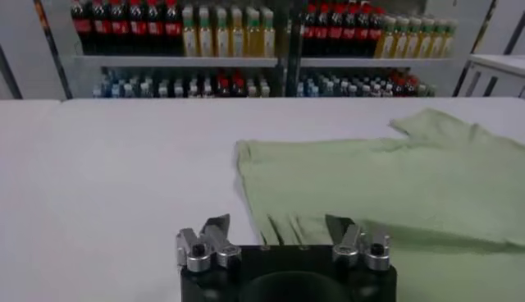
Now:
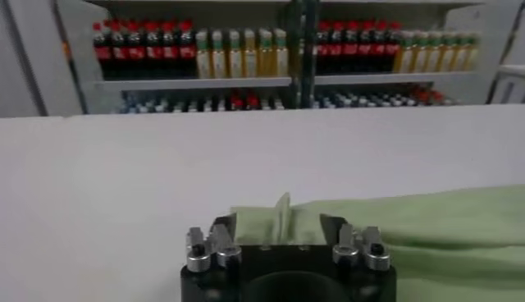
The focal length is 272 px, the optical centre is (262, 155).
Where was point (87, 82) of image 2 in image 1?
[65, 55]
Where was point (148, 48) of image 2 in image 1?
[132, 23]
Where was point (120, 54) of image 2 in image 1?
[102, 28]
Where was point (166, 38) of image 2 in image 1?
[151, 12]
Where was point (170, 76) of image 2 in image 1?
[155, 53]
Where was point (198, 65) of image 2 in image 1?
[185, 42]
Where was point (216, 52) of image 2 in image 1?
[202, 29]
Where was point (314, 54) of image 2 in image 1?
[301, 36]
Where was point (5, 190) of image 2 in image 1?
[26, 176]
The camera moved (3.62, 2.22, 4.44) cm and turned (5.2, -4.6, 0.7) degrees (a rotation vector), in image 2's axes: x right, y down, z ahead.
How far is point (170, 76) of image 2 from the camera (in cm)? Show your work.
In image 1: (155, 53)
Lens distortion: small
Corrected for the turn = (155, 53) rotated by (-5.2, 4.6, -0.7) degrees = (181, 84)
Disparity in x = 181 - 170 = 11 px
Pixels from centre = 181 - 262 = -81 px
Depth = (focal length · move right - pixels from centre · move ahead) / disparity = (272 · 3.62 - (-81) · 4.44) / 11 = (984.64 - (-359.64)) / 11 = 1344.28 / 11 = 122.2 cm
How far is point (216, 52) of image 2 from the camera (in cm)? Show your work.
In image 1: (202, 29)
Lens distortion: small
Corrected for the turn = (202, 29) rotated by (-5.2, 4.6, -0.7) degrees = (225, 60)
Disparity in x = 225 - 216 = 9 px, too small to triangulate
Depth by eye ≈ 121.7 cm
